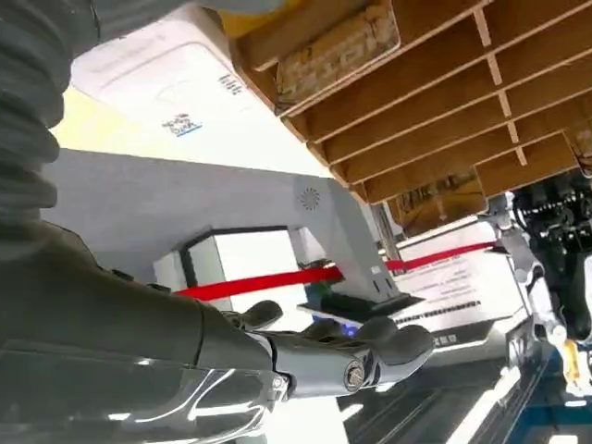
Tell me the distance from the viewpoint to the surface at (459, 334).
740.5 centimeters
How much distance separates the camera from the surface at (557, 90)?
20.0 centimeters
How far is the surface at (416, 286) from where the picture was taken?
787.3 centimeters
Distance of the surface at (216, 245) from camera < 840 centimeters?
yes
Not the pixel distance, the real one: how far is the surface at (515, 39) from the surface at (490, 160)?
9.9 centimeters
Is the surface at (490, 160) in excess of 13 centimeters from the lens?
yes
